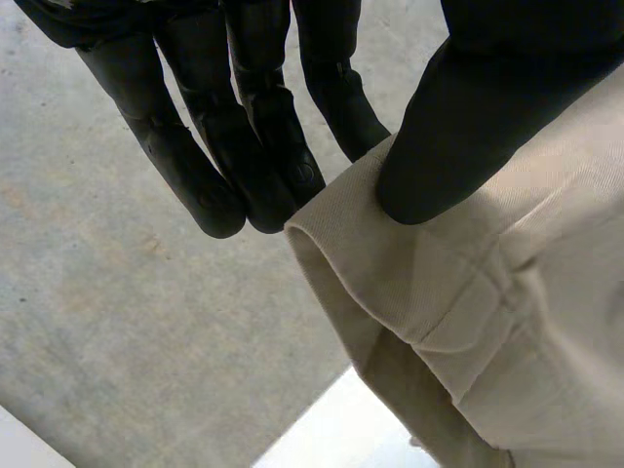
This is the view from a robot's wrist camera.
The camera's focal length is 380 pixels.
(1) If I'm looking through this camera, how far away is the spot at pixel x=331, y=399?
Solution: 0.65 m
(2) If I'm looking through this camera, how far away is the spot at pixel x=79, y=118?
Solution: 0.56 m
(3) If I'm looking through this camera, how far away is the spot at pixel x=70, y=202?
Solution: 0.57 m
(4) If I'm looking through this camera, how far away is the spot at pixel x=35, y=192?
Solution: 0.55 m
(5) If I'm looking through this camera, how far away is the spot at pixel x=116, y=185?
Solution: 0.58 m
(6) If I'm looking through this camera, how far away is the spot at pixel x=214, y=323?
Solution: 0.63 m
